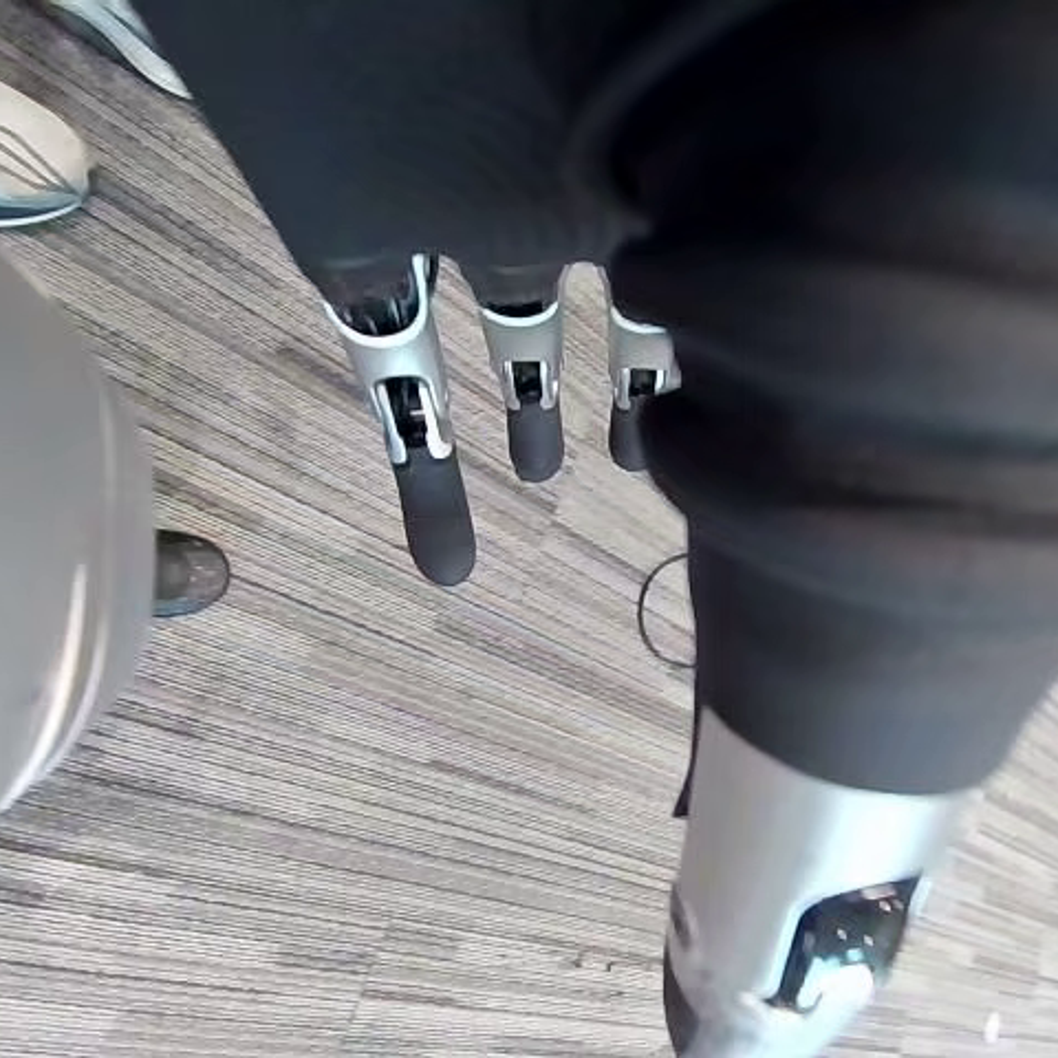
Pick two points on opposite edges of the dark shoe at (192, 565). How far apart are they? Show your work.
Physical size ≈ 6.0 cm
Edges: (189, 613), (194, 536)
Size in pixels = √((194 − 189)² + (613 − 536)²) = 77 px
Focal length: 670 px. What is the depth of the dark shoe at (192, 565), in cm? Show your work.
Depth = focal length × physical size / size in pixels = 670 × 6.0 / 77 = 52.2 cm
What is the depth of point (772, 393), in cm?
6.6
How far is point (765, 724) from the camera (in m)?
0.075
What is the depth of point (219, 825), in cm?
54.7
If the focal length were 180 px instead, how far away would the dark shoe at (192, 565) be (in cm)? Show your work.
Depth = focal length × physical size / size in pixels = 180 × 6.0 / 77 = 14.0 cm
